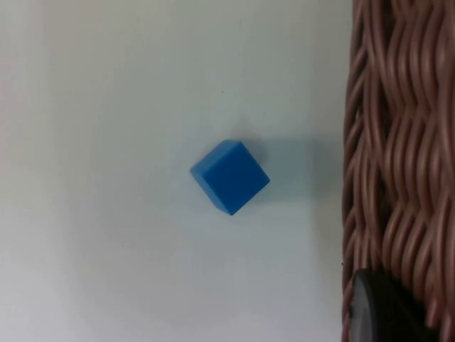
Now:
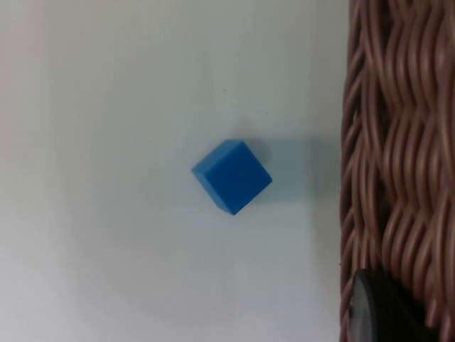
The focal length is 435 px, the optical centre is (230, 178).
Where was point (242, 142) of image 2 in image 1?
[240, 143]
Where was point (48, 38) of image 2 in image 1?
[47, 40]
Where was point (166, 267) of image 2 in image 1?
[165, 267]
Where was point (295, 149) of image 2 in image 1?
[293, 150]
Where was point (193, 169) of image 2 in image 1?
[191, 170]
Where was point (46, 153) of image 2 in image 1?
[45, 155]
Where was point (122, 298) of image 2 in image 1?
[122, 298]
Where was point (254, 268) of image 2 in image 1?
[252, 268]
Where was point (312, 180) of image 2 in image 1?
[310, 180]
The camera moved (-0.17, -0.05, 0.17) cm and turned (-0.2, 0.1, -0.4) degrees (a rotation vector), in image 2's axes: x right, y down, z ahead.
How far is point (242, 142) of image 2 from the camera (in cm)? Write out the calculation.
Same point in image 1: (240, 143)
Lens distortion: small
Without the rotation = (240, 143) rotated by (0.2, -0.1, 0.4) degrees = (239, 142)
Parallax in x = 239 − 242 = -3 px, too small to triangulate
Depth by eye ≈ 24.6 cm
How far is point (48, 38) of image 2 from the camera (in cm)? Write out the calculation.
Same point in image 1: (47, 40)
Lens distortion: small
Without the rotation = (47, 40) rotated by (0.2, -0.1, 0.4) degrees = (47, 37)
Parallax in x = 47 − 48 = -1 px, too small to triangulate
Depth by eye ≈ 23.0 cm
